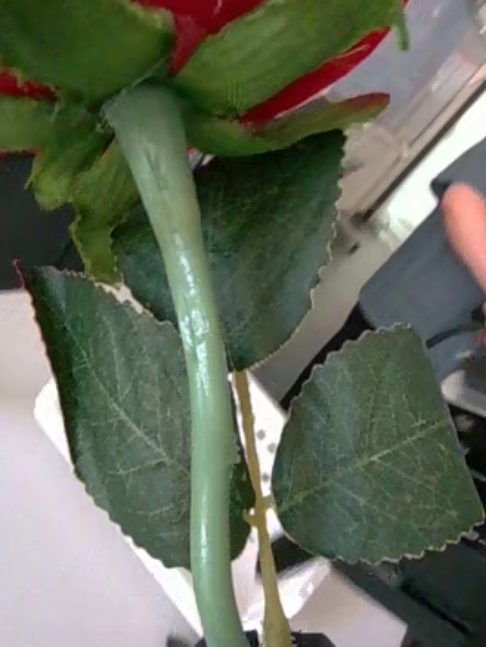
How much farther into the scene does the spot at column 18, row 240 lie than the spot at column 135, row 624?
=> 166 centimetres farther.
In this photo, does the spot at column 476, row 570 lie less than 20 centimetres from the point the shot was taken from? Return a boolean.
=> false
Tell me whether the spot at column 437, row 89 is closer to the camera than the spot at column 180, row 575. Return a boolean.
=> false
From where the camera stands, is the spot at column 452, row 3 or the spot at column 14, row 229 closer?
=> Should be the spot at column 14, row 229.
